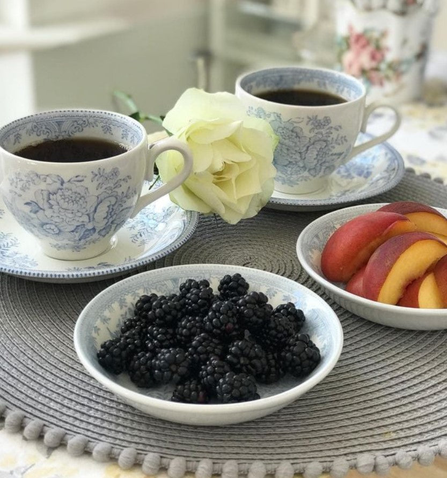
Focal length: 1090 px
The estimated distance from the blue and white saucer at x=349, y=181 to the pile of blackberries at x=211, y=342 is 27.3 cm.
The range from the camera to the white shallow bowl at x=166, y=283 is 61.5 cm.
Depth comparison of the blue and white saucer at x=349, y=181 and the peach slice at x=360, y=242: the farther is the blue and white saucer.
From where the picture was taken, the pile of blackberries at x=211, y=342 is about 55.9 cm away.
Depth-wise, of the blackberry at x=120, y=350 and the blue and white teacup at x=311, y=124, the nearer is the blackberry.
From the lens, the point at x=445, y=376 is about 58.5 cm away.
